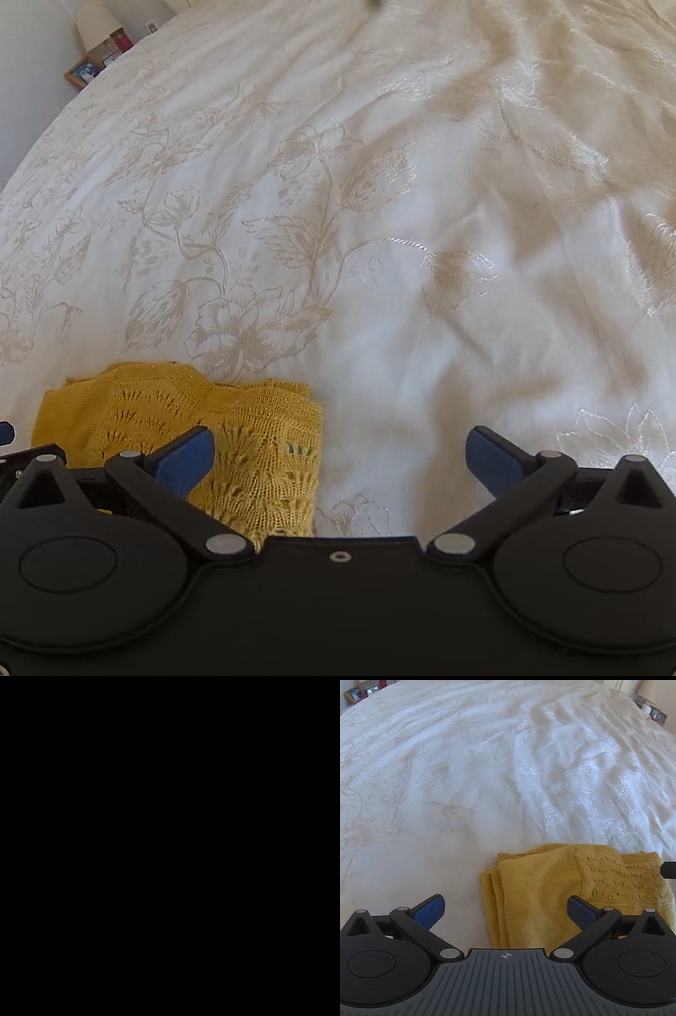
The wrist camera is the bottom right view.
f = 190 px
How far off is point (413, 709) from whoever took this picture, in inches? 15.3
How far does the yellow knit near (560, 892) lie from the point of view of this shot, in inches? 6.4
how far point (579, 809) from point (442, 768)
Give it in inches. 8.2
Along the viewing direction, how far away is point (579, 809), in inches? 9.7
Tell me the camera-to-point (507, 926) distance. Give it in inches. 5.5
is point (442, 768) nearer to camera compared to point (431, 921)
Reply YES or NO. NO
